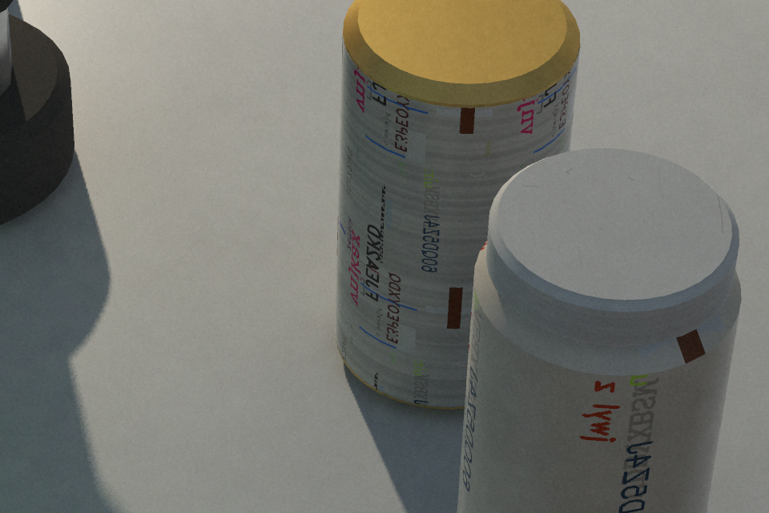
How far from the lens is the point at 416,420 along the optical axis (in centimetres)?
77.3

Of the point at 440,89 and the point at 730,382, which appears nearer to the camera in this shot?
the point at 440,89

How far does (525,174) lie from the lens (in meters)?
0.641

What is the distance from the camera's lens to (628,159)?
25.47 inches

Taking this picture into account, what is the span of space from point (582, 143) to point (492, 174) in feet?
0.549

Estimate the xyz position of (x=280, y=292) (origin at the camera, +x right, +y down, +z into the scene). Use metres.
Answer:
(-0.033, 0.011, 0.814)

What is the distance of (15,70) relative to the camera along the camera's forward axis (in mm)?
838

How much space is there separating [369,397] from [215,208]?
0.329ft

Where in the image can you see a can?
(436, 171)

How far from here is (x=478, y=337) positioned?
2.101 ft

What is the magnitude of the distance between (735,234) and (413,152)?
0.115 m

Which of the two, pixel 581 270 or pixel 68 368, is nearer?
pixel 581 270

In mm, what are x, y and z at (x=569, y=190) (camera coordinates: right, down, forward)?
(45, -16, 637)

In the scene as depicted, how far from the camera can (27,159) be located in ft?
2.695

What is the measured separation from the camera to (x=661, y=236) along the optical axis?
2.051 ft

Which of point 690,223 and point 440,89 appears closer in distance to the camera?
point 690,223

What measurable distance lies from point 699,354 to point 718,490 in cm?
14.1

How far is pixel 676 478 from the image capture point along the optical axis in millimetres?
649
